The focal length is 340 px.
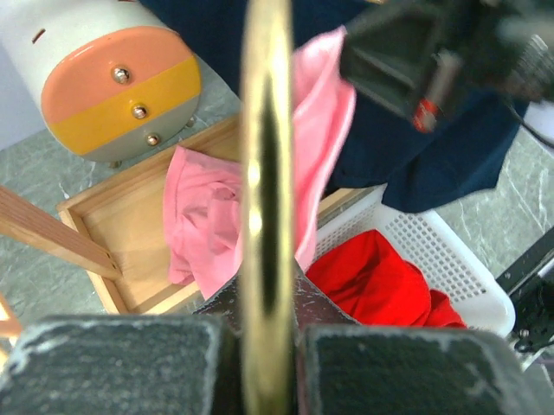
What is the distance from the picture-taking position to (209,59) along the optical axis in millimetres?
492

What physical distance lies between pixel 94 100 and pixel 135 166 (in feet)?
0.451

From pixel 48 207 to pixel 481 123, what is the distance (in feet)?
2.108

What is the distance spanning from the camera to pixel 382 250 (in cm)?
47.2

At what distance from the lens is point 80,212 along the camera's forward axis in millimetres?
553

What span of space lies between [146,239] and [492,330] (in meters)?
0.537

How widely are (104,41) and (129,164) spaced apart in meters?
0.256

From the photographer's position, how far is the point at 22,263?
543mm

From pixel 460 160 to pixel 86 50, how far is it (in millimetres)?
431

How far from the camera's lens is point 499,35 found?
0.485 feet

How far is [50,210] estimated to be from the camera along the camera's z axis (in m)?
0.576

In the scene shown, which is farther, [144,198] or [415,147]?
[144,198]

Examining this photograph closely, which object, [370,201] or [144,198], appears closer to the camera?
[370,201]

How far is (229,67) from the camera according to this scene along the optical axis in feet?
1.579

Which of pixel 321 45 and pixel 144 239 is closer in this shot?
pixel 321 45

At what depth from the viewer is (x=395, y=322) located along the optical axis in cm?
44.4

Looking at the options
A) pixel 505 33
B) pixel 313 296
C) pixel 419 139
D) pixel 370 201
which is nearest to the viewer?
pixel 313 296

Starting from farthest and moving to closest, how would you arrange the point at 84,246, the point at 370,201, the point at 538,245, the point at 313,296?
the point at 538,245
the point at 370,201
the point at 84,246
the point at 313,296

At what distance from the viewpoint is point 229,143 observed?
63.4 centimetres

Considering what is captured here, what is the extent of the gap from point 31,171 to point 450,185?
0.667 meters

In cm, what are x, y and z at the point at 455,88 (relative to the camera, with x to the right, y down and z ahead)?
(9.3, -6.3, 17.4)

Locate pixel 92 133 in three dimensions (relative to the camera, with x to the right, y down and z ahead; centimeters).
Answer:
(-26.7, -11.1, 48.7)

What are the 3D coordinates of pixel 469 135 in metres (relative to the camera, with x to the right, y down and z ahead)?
(0.183, -0.071, 0.318)
